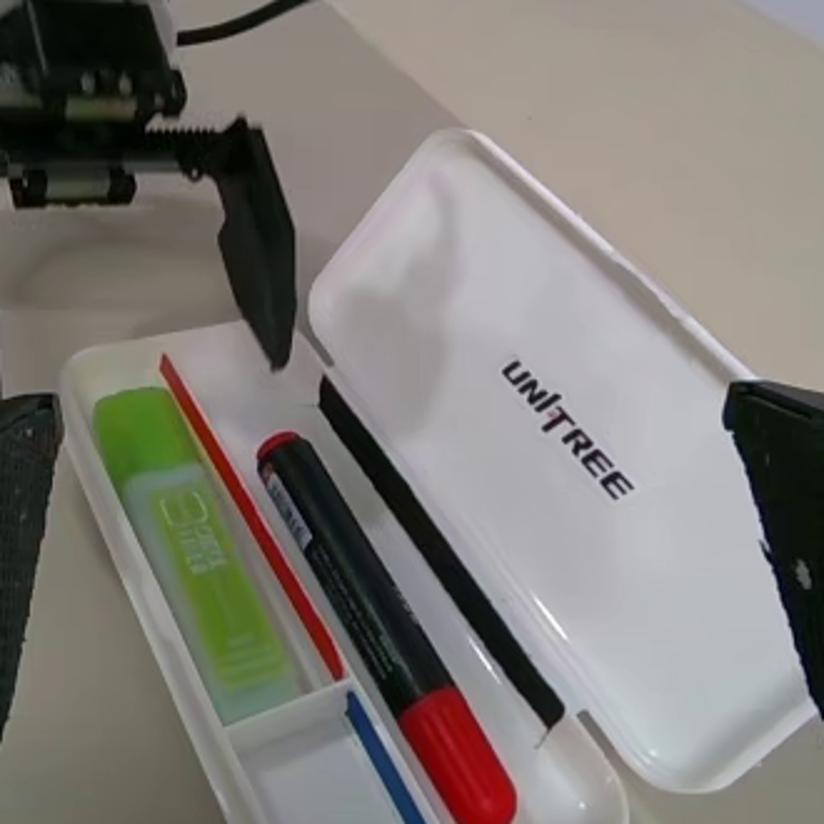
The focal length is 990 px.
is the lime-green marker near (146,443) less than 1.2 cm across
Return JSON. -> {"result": false}
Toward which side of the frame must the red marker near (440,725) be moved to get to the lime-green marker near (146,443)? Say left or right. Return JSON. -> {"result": "left"}
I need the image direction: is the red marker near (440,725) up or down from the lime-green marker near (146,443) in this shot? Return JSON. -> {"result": "down"}
